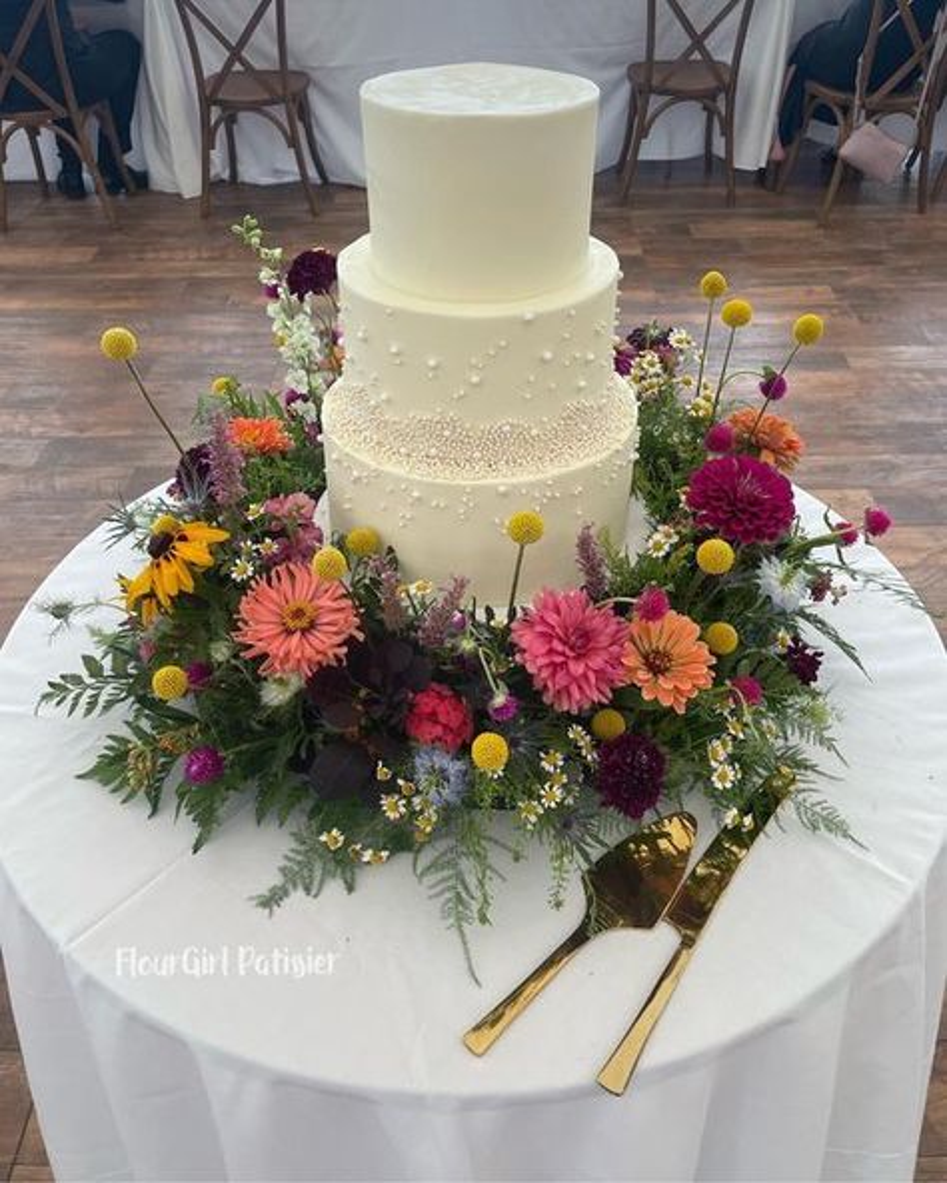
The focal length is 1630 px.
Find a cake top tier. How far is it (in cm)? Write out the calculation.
Pixel: (480, 178)
Opposite edges: (468, 64), (492, 300)
Span in pixels = sqrt((492 - 468)^2 + (300 - 64)^2) = 237 px
Actual span: about 16.5 cm
Depth = focal length * actual span / span in pixels = 1630 * 16.5 / 237 = 113.5 cm
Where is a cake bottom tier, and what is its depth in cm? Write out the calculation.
Pixel: (484, 512)
Opposite edges: (328, 504), (640, 524)
Span in pixels = sqrt((640 - 328)^2 + (524 - 504)^2) = 313 px
Actual span: about 24.0 cm
Depth = focal length * actual span / span in pixels = 1630 * 24.0 / 313 = 125.0 cm
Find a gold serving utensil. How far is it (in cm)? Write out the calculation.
Pixel: (694, 924)
Opposite edges: (606, 1088), (782, 772)
Span in pixels = sqrt((782 - 606)^2 + (1088 - 772)^2) = 362 px
Actual span: about 25.0 cm
Depth = focal length * actual span / span in pixels = 1630 * 25.0 / 362 = 112.6 cm
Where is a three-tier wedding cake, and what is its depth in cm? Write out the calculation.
Pixel: (480, 328)
Opposite edges: (476, 64), (480, 600)
Span in pixels = sqrt((480 - 476)^2 + (600 - 64)^2) = 536 px
Actual span: about 38.7 cm
Depth = focal length * actual span / span in pixels = 1630 * 38.7 / 536 = 117.7 cm
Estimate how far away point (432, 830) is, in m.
1.14
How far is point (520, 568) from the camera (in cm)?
124.6
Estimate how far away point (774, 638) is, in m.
1.25
